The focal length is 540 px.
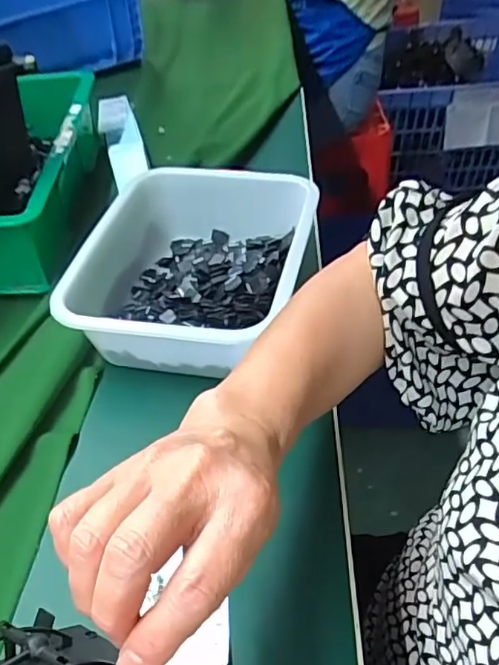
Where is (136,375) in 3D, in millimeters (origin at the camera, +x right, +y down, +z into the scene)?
(-98, 41, 465)

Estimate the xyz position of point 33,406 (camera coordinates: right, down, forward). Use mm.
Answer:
(-174, 61, 422)

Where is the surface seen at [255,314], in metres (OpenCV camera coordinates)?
(0.002, -0.007, 0.477)

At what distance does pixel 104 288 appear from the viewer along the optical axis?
1.697ft

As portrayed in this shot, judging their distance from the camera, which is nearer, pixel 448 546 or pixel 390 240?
pixel 448 546

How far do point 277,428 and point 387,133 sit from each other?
149.8 centimetres

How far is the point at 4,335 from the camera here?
0.51m

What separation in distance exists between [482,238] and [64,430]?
304 millimetres

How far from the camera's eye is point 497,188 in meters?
0.33

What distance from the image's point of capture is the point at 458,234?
0.34m

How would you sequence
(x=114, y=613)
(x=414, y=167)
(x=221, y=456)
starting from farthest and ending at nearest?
(x=414, y=167) > (x=221, y=456) > (x=114, y=613)

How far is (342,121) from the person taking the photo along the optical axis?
1537mm

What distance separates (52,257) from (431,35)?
2.14 meters

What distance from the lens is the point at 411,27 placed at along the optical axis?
7.662 ft

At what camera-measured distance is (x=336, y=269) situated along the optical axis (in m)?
0.38

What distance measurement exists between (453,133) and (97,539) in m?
1.95

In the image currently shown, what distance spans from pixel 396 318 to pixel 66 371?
0.867 feet

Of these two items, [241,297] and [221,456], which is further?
[241,297]

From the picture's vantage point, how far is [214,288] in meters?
0.51

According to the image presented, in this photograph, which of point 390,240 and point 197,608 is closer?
point 197,608

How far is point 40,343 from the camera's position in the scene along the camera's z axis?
468 millimetres

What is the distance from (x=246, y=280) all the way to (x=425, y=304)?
7.68 inches

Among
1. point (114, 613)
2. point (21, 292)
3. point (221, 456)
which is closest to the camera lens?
point (114, 613)
